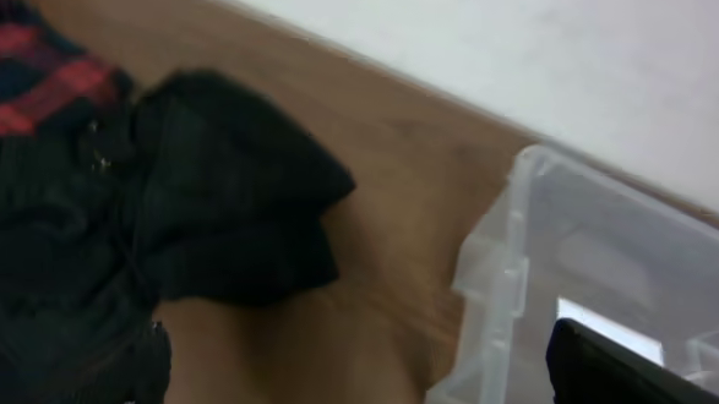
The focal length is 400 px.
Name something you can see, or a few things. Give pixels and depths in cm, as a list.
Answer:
- black garment (202, 200): 30.3 cm

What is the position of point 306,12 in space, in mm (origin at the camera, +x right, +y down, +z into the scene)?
(-71, -255, 531)

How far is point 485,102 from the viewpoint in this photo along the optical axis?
0.56 meters

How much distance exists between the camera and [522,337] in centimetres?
38.2

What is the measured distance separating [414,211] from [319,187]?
12.7 centimetres

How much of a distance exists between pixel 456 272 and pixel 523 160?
0.14 m

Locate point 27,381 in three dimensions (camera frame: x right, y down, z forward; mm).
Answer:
(-200, 108, 234)

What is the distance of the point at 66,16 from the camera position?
445 millimetres

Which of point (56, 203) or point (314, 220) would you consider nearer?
point (56, 203)

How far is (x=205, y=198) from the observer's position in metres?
0.30

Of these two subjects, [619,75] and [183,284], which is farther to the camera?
[619,75]

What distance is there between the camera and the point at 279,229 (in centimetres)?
32.9

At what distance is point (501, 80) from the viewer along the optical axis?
526 mm

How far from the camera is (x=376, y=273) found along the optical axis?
0.38 metres

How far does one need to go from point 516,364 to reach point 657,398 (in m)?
0.34

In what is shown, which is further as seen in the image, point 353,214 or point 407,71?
point 407,71

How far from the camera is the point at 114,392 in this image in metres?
0.08

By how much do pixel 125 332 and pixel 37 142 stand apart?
17.5 cm
